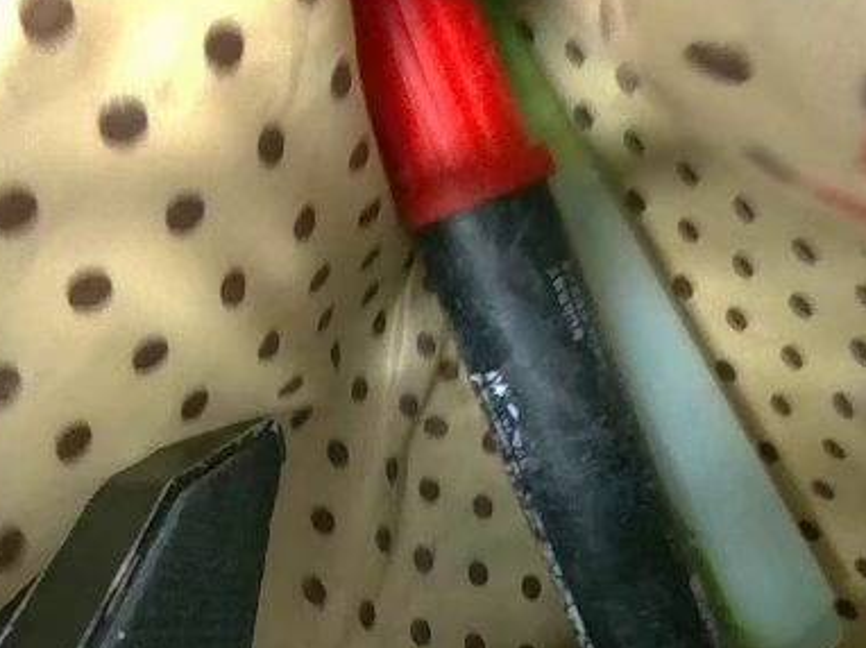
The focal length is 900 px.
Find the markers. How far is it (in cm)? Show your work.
Position in the image: (533, 413)
Edge pixels: (483, 406), (612, 357)
Span in pixels = √((612 - 483)² + (406 - 357)²) = 138 px
True span ≈ 1.8 cm
Depth = focal length × true span / span in pixels = 900 × 1.8 / 138 = 11.7 cm
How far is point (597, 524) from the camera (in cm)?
11.2
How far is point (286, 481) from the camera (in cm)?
10.7
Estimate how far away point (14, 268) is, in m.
0.076
